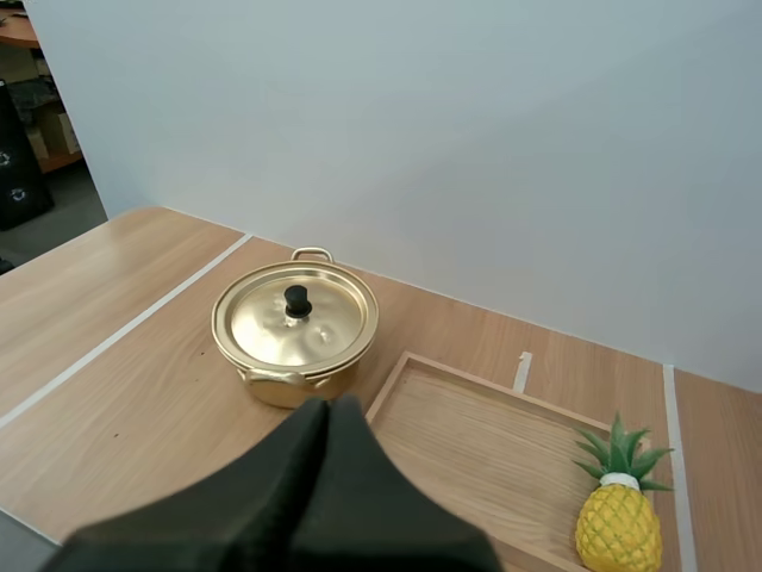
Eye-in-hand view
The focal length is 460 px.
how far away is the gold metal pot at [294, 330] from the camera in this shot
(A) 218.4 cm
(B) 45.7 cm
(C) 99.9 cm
B
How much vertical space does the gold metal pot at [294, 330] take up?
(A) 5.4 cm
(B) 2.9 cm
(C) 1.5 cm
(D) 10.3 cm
D
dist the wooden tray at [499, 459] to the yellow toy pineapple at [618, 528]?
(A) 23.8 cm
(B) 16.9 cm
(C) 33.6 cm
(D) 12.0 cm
D
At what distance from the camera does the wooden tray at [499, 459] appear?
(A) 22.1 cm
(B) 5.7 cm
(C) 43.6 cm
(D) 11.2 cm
C
